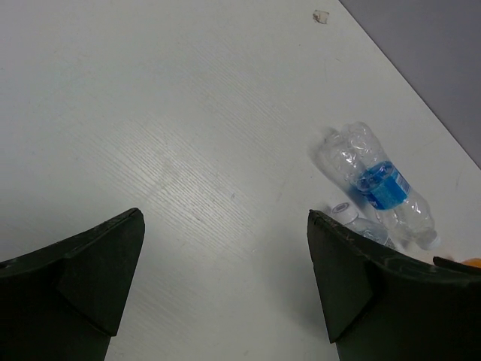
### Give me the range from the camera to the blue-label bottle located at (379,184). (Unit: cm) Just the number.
38.8

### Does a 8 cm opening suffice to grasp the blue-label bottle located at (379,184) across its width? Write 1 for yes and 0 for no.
1

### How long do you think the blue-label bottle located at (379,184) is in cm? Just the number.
21.7

